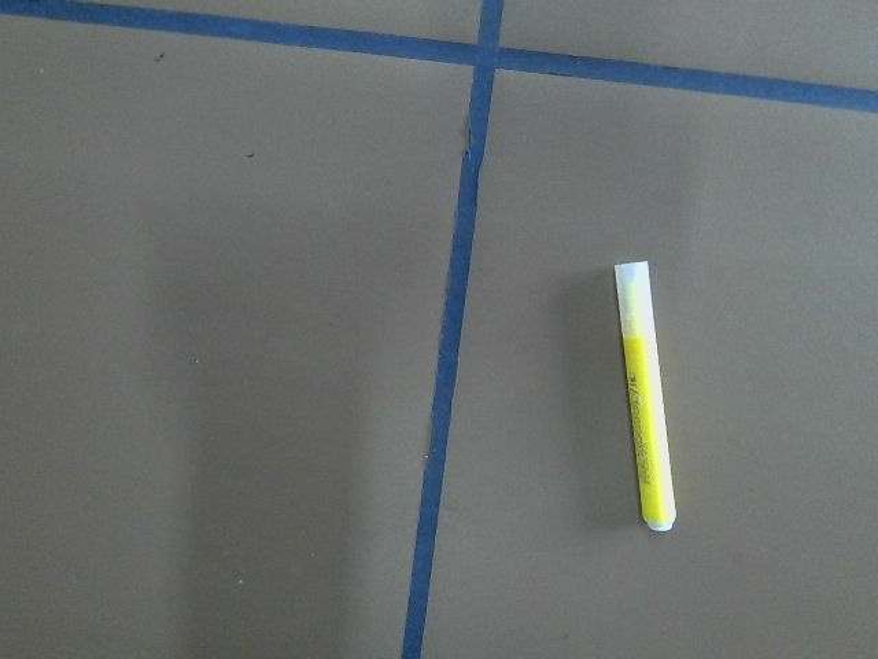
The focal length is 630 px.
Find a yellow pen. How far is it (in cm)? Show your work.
Pixel: (633, 275)
Edges: (631, 264), (660, 530)
Size in pixels = sqrt((660 - 631)**2 + (530 - 264)**2) = 268 px
True size ~ 13.4 cm
Distance from the camera = focal length * true size / size in pixels = 630 * 13.4 / 268 = 31.5 cm
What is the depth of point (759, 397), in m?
0.318
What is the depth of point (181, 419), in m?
0.325
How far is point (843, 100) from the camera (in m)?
0.307
